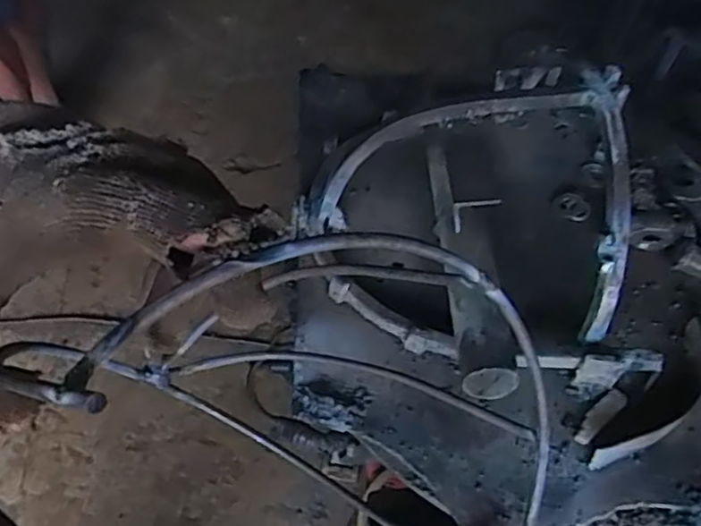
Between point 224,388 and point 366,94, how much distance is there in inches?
34.65

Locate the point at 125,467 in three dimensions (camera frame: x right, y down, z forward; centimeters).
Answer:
(-41.5, 37.7, 123.2)

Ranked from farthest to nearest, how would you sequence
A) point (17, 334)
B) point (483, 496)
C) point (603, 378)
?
point (17, 334) > point (603, 378) > point (483, 496)

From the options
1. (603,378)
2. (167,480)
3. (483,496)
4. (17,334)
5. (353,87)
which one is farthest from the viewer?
(17,334)

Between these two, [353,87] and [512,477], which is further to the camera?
[353,87]

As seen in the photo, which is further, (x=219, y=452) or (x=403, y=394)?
(x=219, y=452)

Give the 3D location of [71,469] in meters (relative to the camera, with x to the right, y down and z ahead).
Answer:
(-0.512, 0.379, 1.226)

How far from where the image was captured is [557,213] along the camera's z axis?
1.674 feet

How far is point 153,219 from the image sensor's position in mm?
195

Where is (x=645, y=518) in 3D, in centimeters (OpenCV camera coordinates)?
(16.9, 14.6, 38.2)

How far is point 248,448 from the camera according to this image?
1263 mm

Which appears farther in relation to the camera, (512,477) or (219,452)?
(219,452)

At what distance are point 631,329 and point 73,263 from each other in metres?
0.36

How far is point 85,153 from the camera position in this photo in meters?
0.22

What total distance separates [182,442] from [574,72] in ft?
3.48

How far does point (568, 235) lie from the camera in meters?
0.50

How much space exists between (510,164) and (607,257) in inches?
7.80

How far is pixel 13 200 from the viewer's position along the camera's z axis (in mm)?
210

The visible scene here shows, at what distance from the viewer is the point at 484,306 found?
39.6 centimetres

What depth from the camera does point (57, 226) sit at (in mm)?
203

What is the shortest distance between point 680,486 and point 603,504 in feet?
0.16

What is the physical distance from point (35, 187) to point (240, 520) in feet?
3.55

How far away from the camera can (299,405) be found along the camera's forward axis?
1.263 ft
